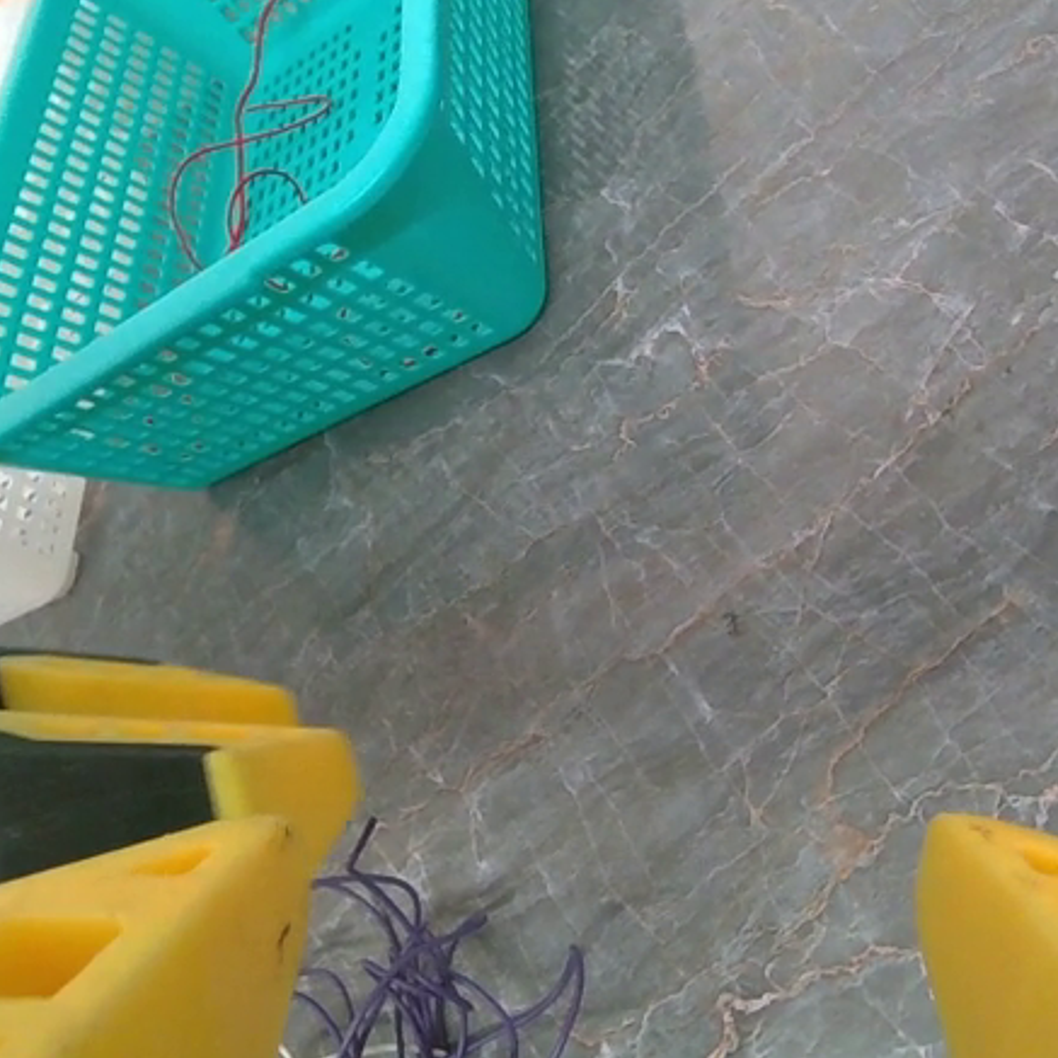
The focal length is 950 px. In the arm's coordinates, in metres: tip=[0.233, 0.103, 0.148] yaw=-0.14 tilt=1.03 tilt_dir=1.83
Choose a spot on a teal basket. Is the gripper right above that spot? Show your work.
Teal basket: at (165, 391)
Going straight down, the gripper lands at: (970, 916)
Offset right in the picture ~ -0.215 m
Offset up in the picture ~ 0.163 m
Picture right, in the arm's axes = (cos(yaw), sin(yaw)) = (cos(-0.14), sin(-0.14)) = (0.990, -0.140)
Picture up, in the arm's axes = (-sin(yaw), cos(yaw)) = (0.140, 0.990)
Move = offset right * picture right + offset up * picture up = -0.215 * (0.990, -0.140) + 0.163 * (0.140, 0.990) = (-0.190, 0.191) m
Target = tip + move = (0.233, 0.103) + (-0.190, 0.191) = (0.043, 0.294) m
Distance to move = sqrt((-0.190)**2 + 0.191**2) = 0.269 m
Lined up (within 0.02 m)? 0.269 >= 0.02, so no
